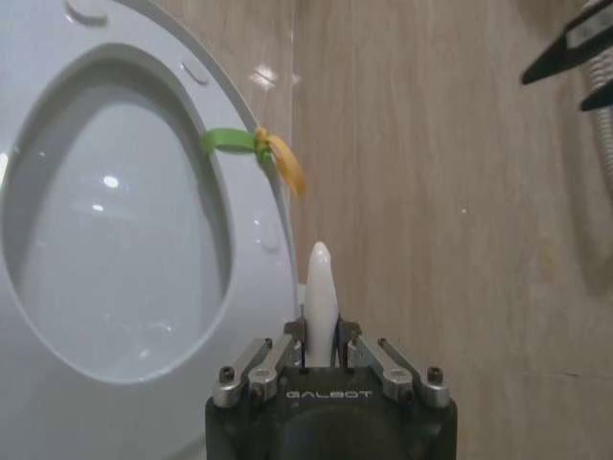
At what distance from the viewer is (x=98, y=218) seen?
342mm

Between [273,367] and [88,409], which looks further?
[88,409]

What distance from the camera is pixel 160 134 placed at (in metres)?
0.421

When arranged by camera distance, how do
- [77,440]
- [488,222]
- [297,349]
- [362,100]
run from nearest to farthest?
[297,349], [77,440], [488,222], [362,100]

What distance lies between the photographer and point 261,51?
0.932 m

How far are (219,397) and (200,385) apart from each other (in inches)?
8.07

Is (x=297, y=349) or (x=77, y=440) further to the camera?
(x=77, y=440)

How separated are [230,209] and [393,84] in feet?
1.611

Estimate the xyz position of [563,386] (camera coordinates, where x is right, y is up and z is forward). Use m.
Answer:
(0.354, -0.159, 0.425)

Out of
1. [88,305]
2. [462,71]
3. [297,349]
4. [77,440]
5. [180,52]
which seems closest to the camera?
[297,349]

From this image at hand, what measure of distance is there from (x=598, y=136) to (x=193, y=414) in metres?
0.579

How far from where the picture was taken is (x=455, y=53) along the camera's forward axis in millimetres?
602

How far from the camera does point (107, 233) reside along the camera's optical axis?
345 mm

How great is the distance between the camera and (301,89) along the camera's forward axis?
3.147ft

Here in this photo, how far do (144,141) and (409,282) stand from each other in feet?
1.617

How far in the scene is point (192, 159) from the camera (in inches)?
16.86

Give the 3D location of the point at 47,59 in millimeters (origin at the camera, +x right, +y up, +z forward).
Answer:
(-264, 132, 312)

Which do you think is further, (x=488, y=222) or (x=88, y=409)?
(x=488, y=222)

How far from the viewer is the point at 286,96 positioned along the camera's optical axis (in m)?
0.978

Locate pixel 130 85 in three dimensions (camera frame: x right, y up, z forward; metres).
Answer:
(-0.234, 0.146, 0.407)

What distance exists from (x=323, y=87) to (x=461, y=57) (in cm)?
39.1

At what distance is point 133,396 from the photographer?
0.260 m

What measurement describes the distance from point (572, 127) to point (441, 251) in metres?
0.236
